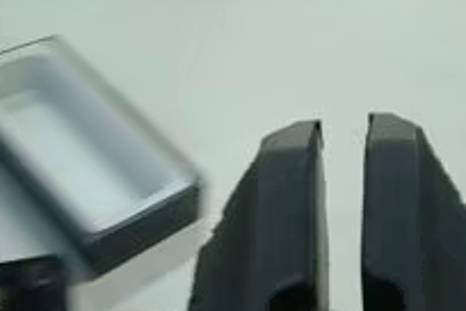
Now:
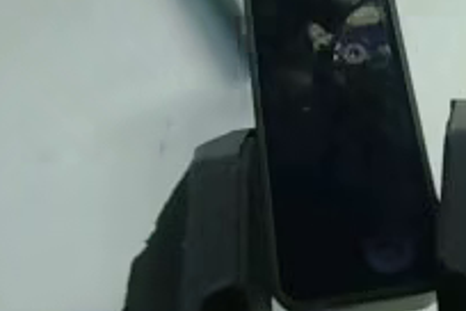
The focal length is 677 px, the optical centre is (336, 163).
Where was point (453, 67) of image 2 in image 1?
hidden
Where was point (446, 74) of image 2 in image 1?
hidden
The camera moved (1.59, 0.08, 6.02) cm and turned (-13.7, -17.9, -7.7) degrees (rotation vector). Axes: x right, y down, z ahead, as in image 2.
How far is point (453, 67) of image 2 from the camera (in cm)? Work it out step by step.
Same point in image 1: hidden, so can't triangulate
Depth by eye ≈ 20.2 cm
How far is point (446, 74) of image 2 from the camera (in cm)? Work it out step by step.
Same point in image 1: hidden, so can't triangulate
Depth by eye ≈ 20.0 cm
